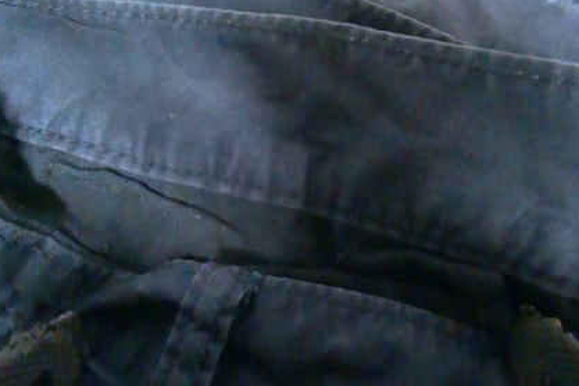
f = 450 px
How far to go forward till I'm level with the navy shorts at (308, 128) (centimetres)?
About 4.3cm
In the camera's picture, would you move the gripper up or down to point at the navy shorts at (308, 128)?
Up
